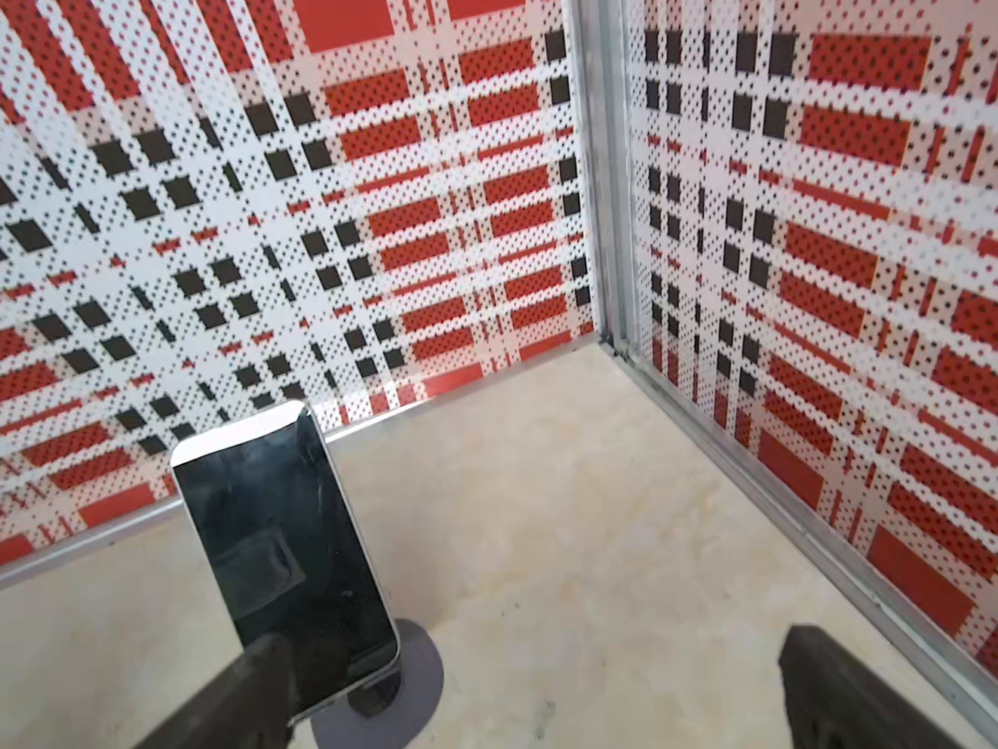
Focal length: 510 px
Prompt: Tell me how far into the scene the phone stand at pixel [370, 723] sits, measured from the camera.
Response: About 313 millimeters.

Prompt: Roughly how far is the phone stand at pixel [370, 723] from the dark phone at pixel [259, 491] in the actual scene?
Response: About 156 millimeters.

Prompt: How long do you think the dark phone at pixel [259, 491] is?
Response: About 145 millimeters.

